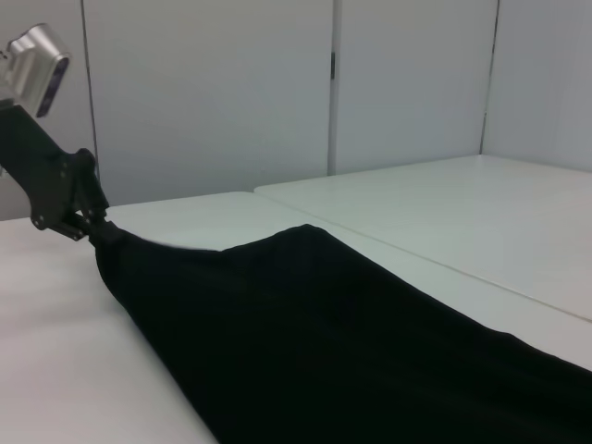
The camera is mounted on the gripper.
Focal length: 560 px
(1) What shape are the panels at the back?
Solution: tall and rectangular
(2) Is it the case that the point at x=515, y=35 is closer to the camera than the point at x=108, y=169?
Solution: no
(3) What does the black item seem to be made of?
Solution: It seems to be made of soft fabric.
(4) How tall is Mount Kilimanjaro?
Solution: about 5,895 metres
(5) How far is the point at x=458, y=246 beyond the point at x=162, y=253 as seen from the camera? [centimeters]
Solution: 9.1 centimeters
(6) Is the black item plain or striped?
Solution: plain
(7) what is distance of the point at x=413, y=140 to the camera
[centimeters]
Solution: 112.2 centimeters
(8) Identify the one closer to the camera: the shirt at x=324, y=334 or the point at x=464, y=216.
Solution: the shirt at x=324, y=334
